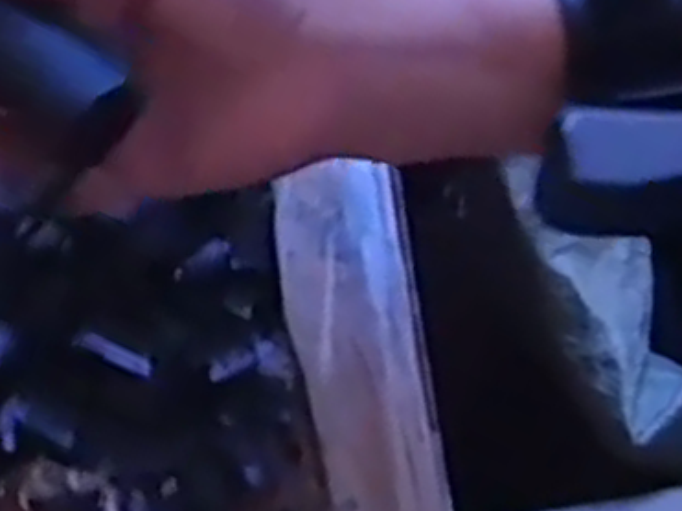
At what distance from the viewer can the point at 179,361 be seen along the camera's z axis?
442 mm

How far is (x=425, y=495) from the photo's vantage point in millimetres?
426

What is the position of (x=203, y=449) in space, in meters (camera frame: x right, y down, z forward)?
(-0.046, 0.065, 0.437)

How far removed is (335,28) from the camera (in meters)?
0.342

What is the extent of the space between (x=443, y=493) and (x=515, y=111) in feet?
0.462

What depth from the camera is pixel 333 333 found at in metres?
0.443

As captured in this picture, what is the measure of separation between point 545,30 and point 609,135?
36mm

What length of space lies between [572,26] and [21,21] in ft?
0.474

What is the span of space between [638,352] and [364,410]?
17.2 cm

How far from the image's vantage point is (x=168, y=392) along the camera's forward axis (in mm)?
438

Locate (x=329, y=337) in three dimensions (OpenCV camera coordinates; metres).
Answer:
(-0.004, 0.028, 0.442)

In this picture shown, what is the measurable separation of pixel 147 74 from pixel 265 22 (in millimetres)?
35

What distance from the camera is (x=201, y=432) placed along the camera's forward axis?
1.437 feet

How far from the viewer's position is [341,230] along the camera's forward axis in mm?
456

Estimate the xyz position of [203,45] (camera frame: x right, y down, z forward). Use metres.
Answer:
(-0.036, -0.056, 0.345)

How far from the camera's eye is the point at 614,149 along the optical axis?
0.330 m

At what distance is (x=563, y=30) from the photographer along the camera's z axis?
0.348 meters

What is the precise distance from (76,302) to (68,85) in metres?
0.125
